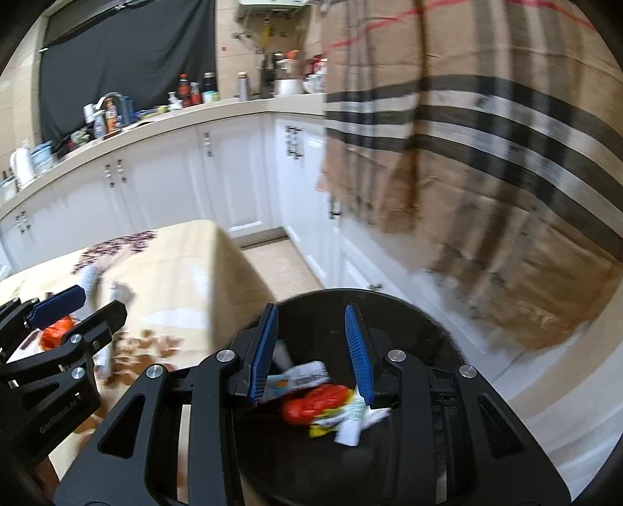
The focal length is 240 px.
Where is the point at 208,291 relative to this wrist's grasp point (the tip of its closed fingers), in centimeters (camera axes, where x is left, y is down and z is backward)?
(10.2, 0.3, -8.6)

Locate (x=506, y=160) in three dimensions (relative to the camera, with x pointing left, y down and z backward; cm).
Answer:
(-18.4, -8.6, -16.0)

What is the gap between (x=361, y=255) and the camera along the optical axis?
61.4cm

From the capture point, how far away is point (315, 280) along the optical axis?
1.07 meters

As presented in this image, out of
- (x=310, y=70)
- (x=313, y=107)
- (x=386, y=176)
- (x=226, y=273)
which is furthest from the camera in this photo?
(x=310, y=70)

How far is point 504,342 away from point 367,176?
1.167 ft

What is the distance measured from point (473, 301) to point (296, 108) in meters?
0.71

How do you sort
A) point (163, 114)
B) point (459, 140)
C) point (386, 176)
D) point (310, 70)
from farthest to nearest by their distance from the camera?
point (163, 114), point (310, 70), point (386, 176), point (459, 140)

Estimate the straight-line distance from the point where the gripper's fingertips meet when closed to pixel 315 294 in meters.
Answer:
0.18

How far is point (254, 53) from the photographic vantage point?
44.65 inches

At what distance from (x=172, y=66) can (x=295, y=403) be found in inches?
71.99

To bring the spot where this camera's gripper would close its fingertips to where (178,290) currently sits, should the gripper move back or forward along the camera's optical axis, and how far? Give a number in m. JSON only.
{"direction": "forward", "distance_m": 0.084}

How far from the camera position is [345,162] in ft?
1.45

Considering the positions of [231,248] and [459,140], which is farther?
[231,248]

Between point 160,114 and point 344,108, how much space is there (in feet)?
4.69

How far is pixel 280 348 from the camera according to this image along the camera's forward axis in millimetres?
311

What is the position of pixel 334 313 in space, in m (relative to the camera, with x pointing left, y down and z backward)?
(-0.029, 0.085, -0.321)

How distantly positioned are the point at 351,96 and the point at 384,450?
548 mm

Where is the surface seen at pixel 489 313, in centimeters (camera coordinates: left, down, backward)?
(-21.4, 7.6, -22.6)

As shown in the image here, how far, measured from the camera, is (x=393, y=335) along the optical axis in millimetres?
301

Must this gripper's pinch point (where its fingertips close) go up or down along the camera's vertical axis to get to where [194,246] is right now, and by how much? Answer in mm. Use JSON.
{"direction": "up", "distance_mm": 42}

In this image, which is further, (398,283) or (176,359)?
(398,283)

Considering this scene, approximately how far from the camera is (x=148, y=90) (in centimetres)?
102.7

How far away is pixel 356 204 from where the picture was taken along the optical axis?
451 mm

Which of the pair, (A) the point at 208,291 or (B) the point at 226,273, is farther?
(B) the point at 226,273

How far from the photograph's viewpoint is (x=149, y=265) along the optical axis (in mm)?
247

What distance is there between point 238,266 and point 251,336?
0.941 feet
